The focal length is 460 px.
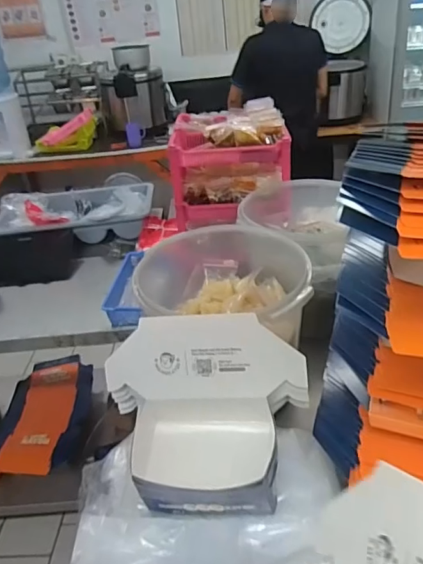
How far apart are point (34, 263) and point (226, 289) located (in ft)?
2.097

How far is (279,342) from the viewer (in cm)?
64.1

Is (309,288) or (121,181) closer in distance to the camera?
(309,288)

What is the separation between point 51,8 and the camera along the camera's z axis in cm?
241.4

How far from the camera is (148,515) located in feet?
2.163

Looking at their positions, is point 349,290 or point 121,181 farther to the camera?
point 121,181

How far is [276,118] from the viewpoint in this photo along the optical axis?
44.17 inches

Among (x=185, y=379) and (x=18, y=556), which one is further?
(x=18, y=556)

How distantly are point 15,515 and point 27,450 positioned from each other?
0.690 ft

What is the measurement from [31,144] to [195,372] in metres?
2.048

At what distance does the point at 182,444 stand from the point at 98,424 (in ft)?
3.140

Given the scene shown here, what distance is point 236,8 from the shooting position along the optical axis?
2479mm

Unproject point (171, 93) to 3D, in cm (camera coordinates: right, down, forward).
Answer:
(-22.8, -107.9, 259.2)

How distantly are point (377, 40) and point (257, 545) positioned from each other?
2.608m

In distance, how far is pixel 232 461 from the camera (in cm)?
71.8

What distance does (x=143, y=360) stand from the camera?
679 mm

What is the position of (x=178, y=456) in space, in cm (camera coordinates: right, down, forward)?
(-4.8, 25.6, 70.6)

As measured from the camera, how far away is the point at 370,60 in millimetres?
2491

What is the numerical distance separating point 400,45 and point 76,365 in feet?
6.493

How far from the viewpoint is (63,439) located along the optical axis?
1.480 meters

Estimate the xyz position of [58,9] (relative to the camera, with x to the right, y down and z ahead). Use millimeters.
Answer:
(-835, -1487, 2428)

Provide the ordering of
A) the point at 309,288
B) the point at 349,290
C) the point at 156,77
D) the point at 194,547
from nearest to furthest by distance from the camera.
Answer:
the point at 349,290, the point at 194,547, the point at 309,288, the point at 156,77

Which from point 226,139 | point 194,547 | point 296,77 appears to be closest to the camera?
point 194,547
